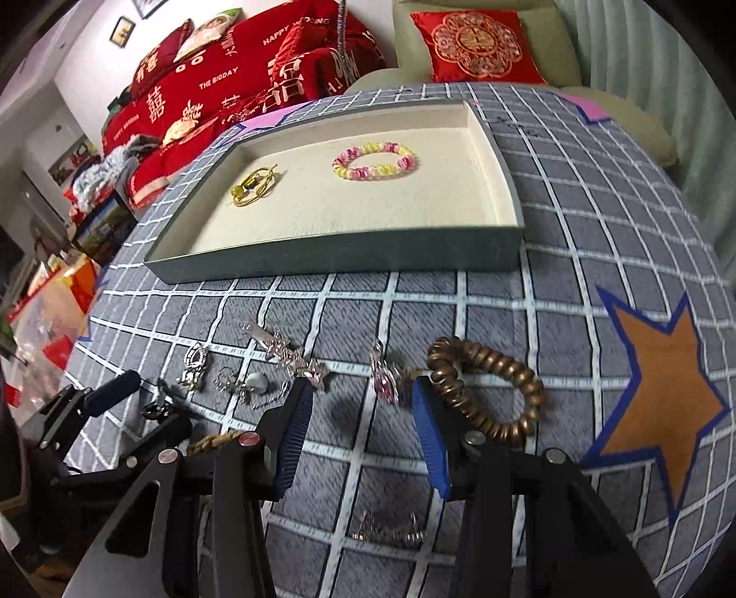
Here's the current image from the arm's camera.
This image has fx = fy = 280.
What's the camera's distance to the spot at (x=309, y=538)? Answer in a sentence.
The spot at (x=309, y=538) sits about 10.0cm away.
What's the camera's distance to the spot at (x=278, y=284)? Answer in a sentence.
The spot at (x=278, y=284) sits about 18.3cm away.
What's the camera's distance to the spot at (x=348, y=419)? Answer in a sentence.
The spot at (x=348, y=419) sits about 12.8cm away.
